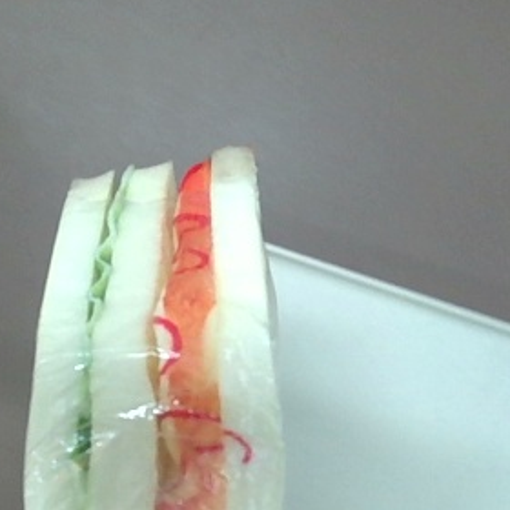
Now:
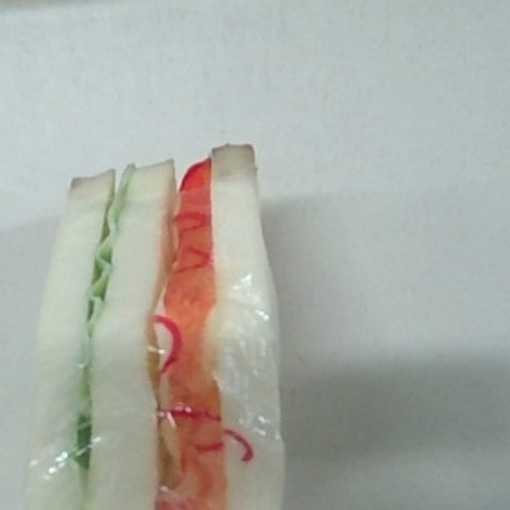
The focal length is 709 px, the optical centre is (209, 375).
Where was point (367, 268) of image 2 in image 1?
out of view
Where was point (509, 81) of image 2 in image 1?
out of view
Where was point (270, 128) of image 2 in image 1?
out of view
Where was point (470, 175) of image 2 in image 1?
out of view
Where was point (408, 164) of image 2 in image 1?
out of view
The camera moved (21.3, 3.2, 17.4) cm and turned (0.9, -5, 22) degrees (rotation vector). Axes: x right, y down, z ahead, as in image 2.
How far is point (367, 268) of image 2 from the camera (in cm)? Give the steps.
Match in image 1: out of view, so can't triangulate
Depth by eye: about 23.1 cm
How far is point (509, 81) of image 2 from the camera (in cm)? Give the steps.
Match in image 1: out of view, so can't triangulate
Depth by eye: about 21.9 cm
